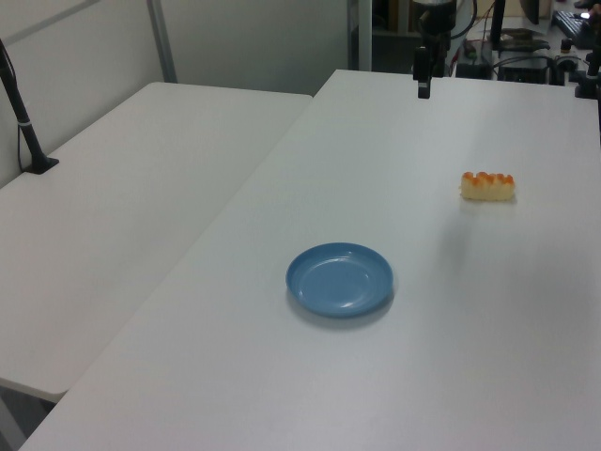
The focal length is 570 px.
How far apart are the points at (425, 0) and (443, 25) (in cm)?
5.7
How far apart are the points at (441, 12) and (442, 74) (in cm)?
16.5
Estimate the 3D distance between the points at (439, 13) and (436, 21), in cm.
1.3
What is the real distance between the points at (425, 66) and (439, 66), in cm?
12.6
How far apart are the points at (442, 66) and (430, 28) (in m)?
0.131
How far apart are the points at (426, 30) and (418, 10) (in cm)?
3.6
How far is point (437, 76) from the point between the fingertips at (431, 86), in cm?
4.3
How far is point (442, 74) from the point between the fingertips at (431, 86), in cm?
4.5
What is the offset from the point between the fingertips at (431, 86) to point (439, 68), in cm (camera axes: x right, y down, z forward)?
1.8, -4.0, 1.6
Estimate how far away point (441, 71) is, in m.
1.117
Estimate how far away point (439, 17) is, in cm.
97.8
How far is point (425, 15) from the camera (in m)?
0.984
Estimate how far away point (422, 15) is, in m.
0.986
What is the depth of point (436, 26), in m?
0.989
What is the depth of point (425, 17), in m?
0.985
